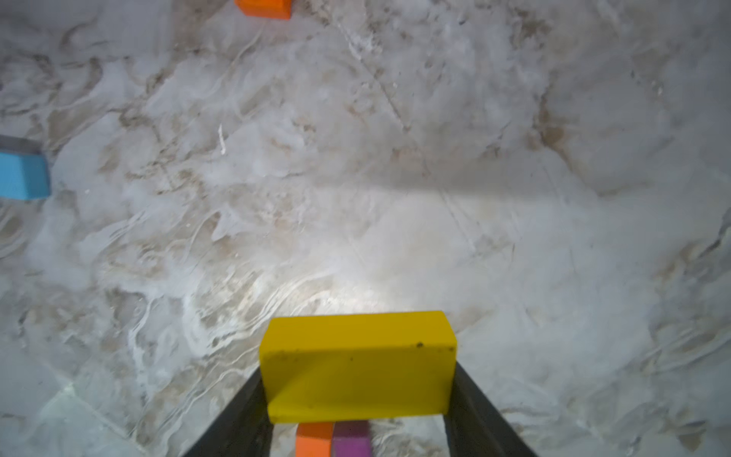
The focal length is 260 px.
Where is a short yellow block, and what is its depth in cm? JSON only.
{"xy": [356, 367], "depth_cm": 7.8}
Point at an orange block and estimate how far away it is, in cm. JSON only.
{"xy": [318, 441], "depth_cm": 20.7}
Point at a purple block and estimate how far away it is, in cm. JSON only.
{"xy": [351, 433], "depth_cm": 20.8}
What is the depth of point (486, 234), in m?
0.179
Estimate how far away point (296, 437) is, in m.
0.209
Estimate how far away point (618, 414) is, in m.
0.205
